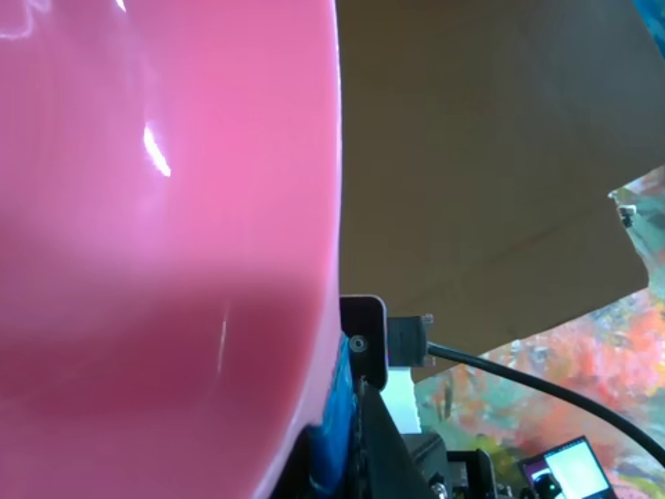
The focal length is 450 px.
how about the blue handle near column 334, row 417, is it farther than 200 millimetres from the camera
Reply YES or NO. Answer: NO
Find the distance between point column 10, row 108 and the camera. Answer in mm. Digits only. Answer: 147
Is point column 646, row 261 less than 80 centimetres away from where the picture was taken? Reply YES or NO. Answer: NO
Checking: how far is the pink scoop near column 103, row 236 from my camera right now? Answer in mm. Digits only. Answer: 146
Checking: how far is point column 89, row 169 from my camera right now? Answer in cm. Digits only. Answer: 14.9
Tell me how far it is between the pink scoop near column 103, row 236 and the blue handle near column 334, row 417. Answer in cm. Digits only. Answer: 10.8
